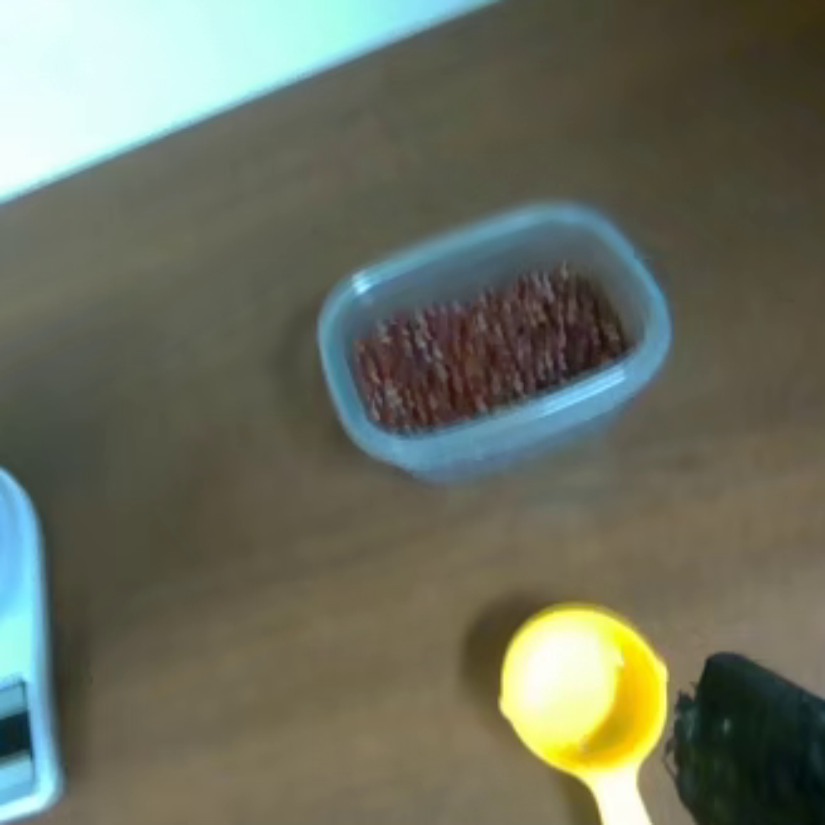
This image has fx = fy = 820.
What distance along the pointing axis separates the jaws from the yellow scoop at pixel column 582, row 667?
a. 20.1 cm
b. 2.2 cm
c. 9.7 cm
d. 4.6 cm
a.
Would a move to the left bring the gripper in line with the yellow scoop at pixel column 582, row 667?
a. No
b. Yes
a.
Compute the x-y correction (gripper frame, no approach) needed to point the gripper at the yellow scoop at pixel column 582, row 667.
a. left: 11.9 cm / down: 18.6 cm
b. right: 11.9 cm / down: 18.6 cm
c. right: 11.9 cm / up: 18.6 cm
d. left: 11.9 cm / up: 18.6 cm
b.
